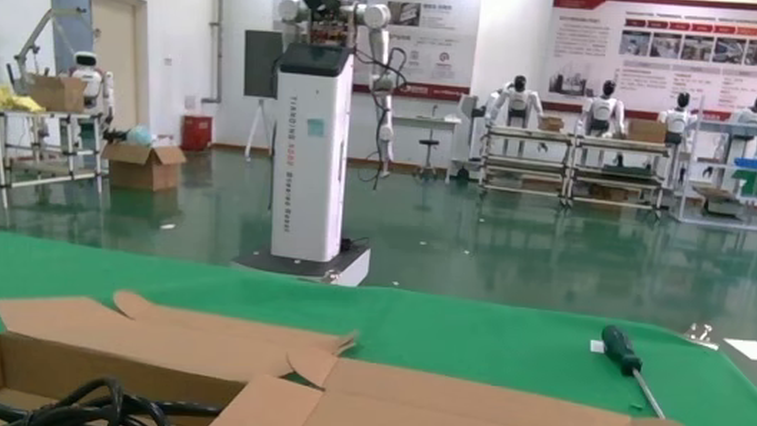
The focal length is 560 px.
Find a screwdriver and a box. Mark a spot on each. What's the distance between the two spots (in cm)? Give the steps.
Screwdriver: pixel (617, 346), depth ≈ 66.8 cm
Box: pixel (139, 167), depth ≈ 506.2 cm
Gap across the image ≈ 284.6 cm
Depth gap = 506.2 − 66.8 = 439.4 cm
Distance = √(gap across the image² + depth gap²) = √(284.6² + 439.4²) = 523.5 cm
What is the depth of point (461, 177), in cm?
646.7
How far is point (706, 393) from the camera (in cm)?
60.7
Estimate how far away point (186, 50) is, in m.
6.50
